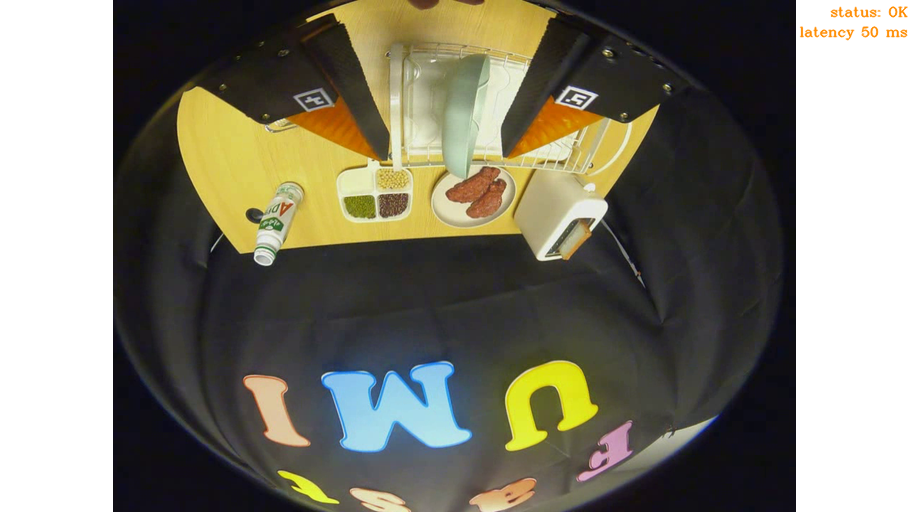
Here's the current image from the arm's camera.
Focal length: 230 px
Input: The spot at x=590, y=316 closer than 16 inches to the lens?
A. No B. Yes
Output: A
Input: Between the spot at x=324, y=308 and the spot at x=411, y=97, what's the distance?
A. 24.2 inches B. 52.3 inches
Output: A
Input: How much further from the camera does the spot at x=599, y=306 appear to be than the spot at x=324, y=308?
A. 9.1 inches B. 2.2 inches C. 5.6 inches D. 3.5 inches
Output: D
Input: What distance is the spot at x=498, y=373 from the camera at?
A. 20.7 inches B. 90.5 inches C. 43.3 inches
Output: A
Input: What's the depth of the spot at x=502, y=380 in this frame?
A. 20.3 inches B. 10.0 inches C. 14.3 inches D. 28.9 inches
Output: A
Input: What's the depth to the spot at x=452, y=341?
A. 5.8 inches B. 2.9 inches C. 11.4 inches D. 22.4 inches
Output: D
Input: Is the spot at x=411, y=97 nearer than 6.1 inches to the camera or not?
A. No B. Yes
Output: A
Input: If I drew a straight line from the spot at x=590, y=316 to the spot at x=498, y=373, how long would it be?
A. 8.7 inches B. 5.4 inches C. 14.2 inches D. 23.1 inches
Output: C
